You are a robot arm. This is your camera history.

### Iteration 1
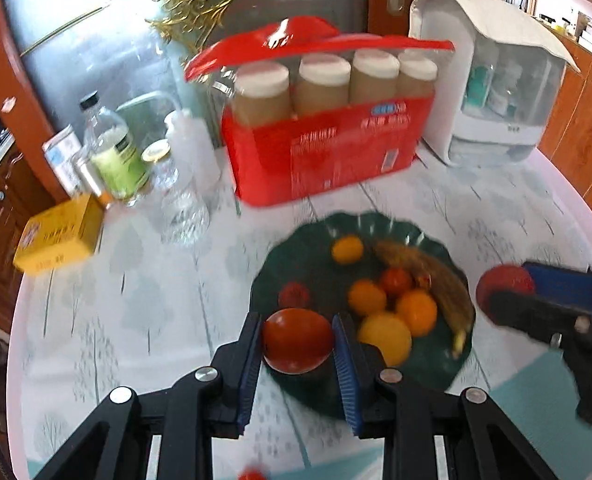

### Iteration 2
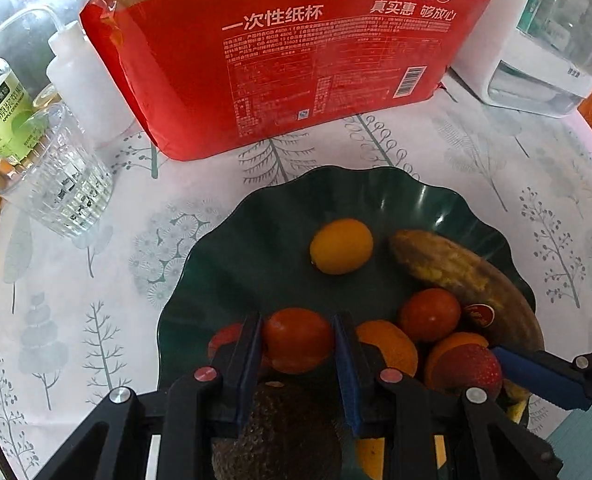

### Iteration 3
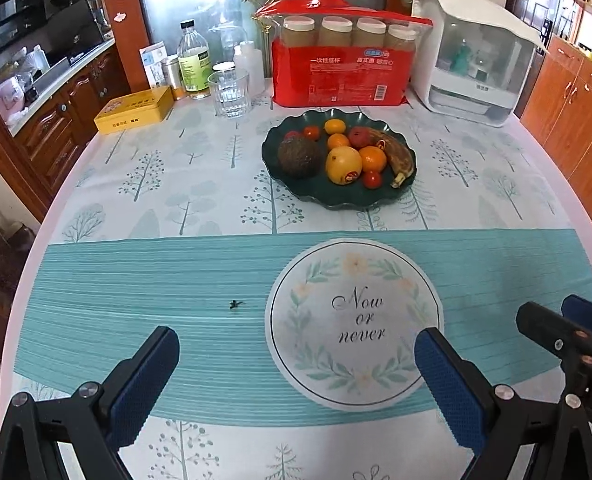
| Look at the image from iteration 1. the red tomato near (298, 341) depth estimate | 10.4 cm |
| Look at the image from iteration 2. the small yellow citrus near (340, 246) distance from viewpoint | 15.5 cm |
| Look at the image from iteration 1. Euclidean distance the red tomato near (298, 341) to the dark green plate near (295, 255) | 22.5 cm |
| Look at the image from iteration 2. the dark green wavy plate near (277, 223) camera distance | 17.5 cm |
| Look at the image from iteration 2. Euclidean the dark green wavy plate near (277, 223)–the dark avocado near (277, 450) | 12.6 cm |
